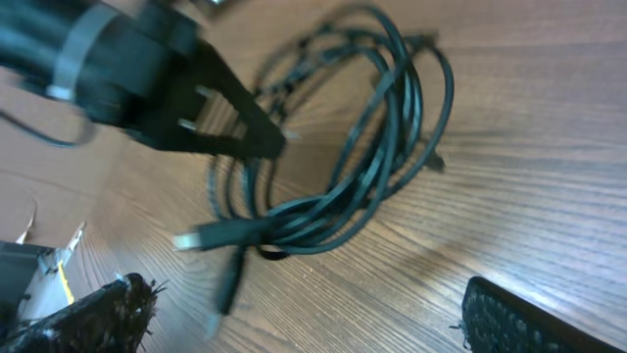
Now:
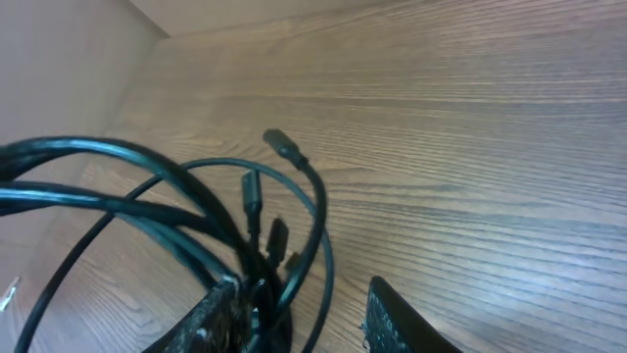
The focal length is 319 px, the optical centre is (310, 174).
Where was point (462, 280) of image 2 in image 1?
[503, 225]
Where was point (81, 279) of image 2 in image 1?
[136, 224]
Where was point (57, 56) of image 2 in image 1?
hidden
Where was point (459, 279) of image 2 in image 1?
[500, 224]
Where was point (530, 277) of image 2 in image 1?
[578, 221]
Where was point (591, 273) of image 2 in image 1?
out of view
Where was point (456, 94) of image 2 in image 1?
[509, 38]
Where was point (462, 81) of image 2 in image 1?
[518, 24]
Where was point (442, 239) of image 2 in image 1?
[484, 185]
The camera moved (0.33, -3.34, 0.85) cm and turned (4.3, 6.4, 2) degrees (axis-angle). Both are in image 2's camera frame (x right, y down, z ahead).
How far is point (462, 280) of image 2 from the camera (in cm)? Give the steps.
Match in image 1: (503, 225)
Lens distortion: small
Corrected for the turn = (503, 225) rotated by (-4.3, -6.4, -2) degrees = (461, 240)
Shift in y = 240 - 280 = -40 px
Pixels from centre = 240 - 174 = 66 px
Depth = (focal length × move down - pixels from centre × move ahead) / shift = (319 × (-3.34) - 66 × 0.85) / (-40) = (-1065.46 - 56.1) / (-40) = -1121.56 / (-40) = 28.0 cm
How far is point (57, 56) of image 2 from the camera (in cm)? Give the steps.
Match in image 1: hidden, so can't triangulate
Estimated depth ≈ 71.4 cm
